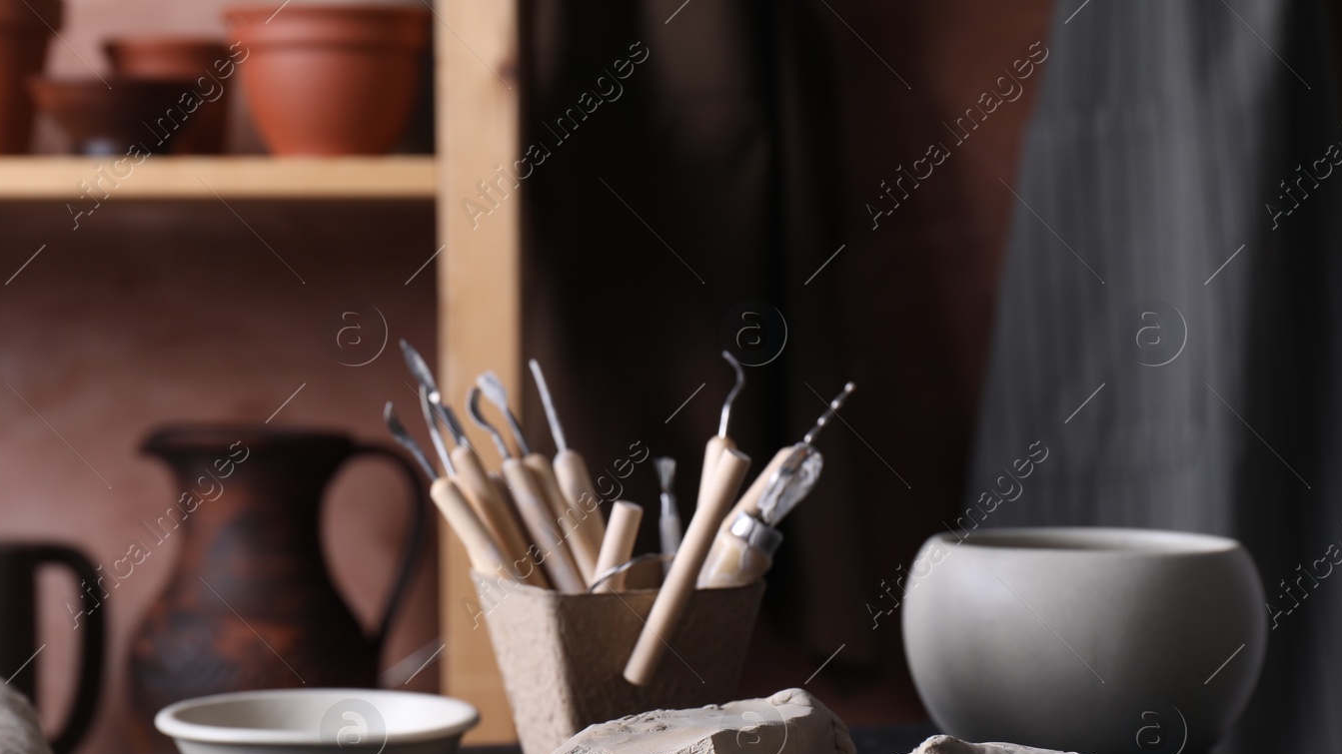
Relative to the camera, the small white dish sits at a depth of 33.2in.
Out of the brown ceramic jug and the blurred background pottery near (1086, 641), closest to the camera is the blurred background pottery.
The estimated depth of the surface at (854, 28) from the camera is 50.6in.
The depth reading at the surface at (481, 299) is 44.5in.
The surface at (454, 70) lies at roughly 44.2in from the camera.
